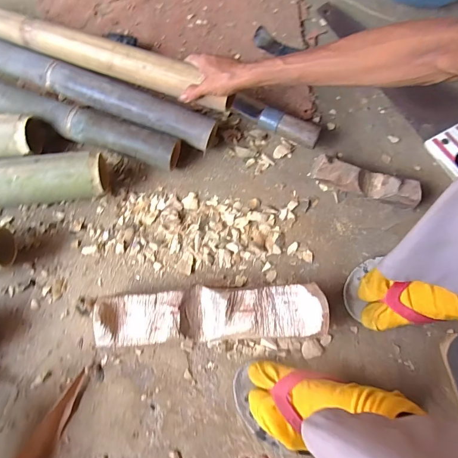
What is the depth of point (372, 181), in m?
0.553
